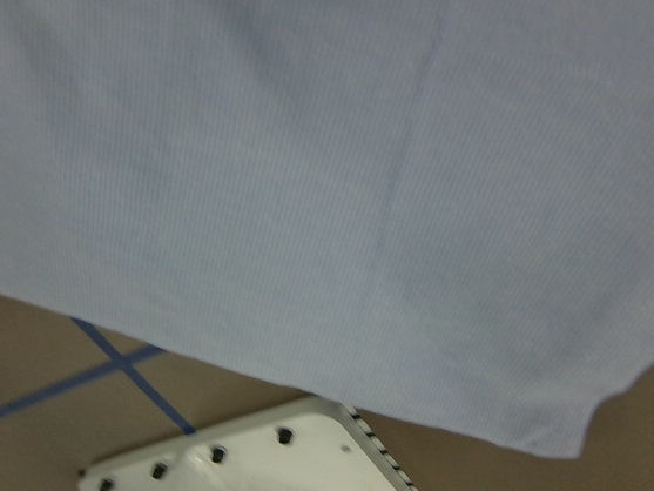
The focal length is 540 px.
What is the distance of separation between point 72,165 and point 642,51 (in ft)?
0.88

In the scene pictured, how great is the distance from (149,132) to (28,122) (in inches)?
2.53

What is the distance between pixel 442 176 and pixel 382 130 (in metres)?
0.04

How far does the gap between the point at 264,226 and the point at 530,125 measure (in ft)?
0.45

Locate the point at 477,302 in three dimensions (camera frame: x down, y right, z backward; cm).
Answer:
(3.1, 8.1, -29.7)

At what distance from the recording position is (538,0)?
21.4 cm

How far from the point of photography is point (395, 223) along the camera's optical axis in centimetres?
27.6

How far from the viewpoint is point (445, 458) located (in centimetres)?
38.6

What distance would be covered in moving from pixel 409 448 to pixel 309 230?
194mm

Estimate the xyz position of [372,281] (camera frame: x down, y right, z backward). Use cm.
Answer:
(1.9, 2.5, -29.7)

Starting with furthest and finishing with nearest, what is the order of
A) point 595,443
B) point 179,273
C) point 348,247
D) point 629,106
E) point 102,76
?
1. point 595,443
2. point 179,273
3. point 348,247
4. point 102,76
5. point 629,106

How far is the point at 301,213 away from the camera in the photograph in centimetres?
27.7

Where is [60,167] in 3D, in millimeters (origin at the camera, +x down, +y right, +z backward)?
(-41, -140, -281)

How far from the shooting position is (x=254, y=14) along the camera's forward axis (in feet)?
0.75

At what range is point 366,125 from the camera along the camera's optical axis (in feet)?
0.82

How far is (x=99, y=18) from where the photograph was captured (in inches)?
9.34

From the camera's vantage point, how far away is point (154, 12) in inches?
9.15

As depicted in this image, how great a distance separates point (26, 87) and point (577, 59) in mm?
252

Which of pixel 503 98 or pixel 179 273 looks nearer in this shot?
pixel 503 98

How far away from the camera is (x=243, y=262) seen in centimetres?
30.1

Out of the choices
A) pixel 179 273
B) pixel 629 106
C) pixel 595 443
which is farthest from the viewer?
pixel 595 443

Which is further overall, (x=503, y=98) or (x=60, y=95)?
(x=60, y=95)
